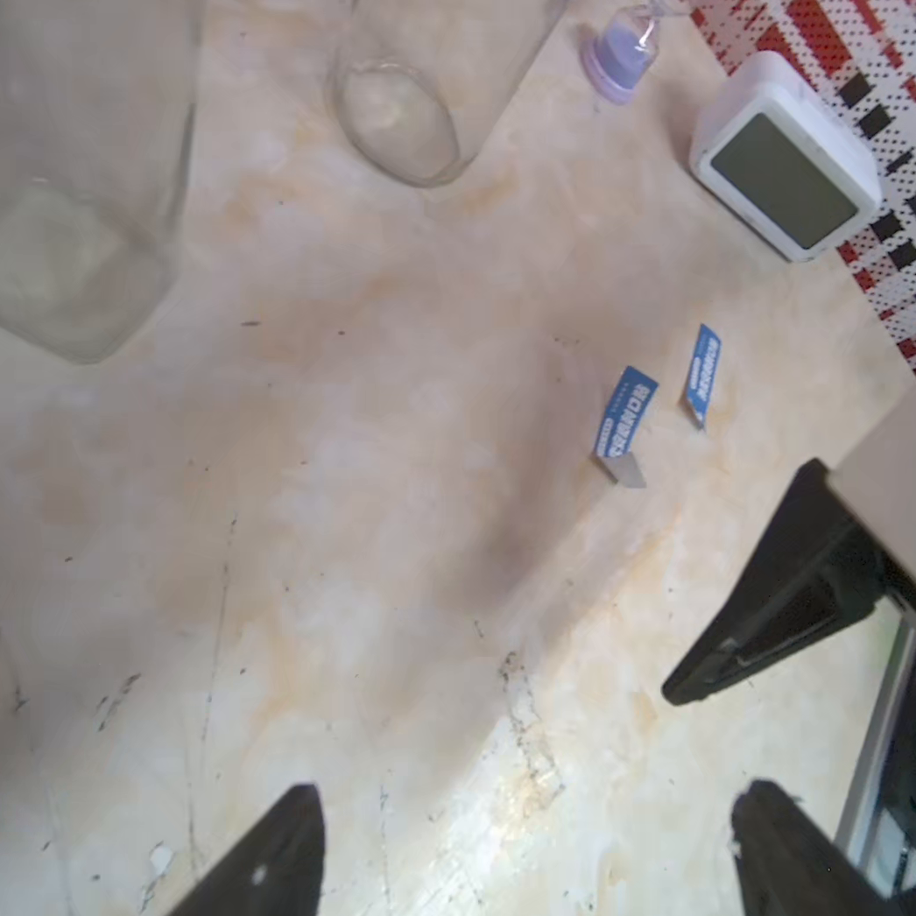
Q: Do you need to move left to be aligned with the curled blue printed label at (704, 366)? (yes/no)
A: No.
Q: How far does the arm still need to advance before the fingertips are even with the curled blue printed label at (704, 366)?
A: Estimated 307 millimeters.
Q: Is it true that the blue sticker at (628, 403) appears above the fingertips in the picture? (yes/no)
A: Yes.
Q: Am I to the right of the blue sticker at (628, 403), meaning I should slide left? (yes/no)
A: No.
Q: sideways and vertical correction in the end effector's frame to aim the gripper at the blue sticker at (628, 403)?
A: Move 54 millimeters to the right and 22 millimeters down.
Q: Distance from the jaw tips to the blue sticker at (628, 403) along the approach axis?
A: 245 millimeters along the approach axis.
